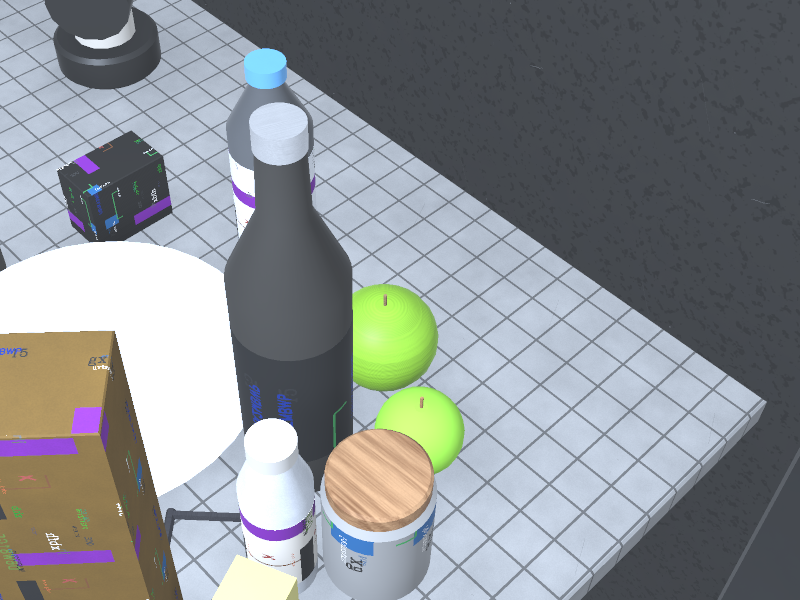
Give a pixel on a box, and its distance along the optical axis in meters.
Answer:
(116, 189), 0.881 meters

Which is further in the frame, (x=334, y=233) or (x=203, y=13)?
(x=203, y=13)

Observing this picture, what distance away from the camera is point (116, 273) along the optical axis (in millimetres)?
884

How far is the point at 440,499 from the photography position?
76.8 centimetres

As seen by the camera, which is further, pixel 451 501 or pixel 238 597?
pixel 451 501

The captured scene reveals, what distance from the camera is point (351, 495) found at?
25.47 inches

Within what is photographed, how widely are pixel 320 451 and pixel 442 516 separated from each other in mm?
99

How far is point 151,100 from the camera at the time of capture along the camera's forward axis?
104.6 centimetres

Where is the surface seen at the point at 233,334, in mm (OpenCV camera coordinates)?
(-101, 21, 668)

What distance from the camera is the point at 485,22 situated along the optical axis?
1.049 meters

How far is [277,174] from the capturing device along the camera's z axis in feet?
1.885

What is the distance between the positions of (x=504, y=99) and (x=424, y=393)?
1.409ft

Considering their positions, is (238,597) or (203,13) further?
(203,13)

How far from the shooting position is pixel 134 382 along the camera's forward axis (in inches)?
32.33

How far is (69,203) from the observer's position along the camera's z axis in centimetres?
90.5

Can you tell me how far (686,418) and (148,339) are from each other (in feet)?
1.351

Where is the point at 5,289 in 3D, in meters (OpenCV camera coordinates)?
(-0.310, -0.008, 0.866)

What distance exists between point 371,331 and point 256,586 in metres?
0.200
